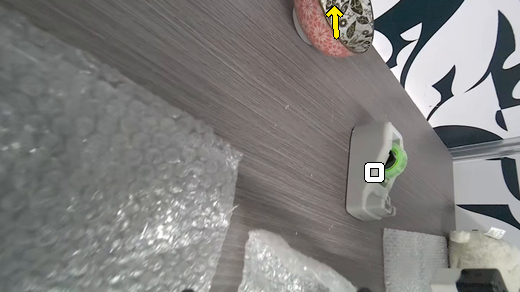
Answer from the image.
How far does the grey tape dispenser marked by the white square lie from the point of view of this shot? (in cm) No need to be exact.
Around 30 centimeters
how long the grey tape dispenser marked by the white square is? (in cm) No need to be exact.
Around 12 centimeters
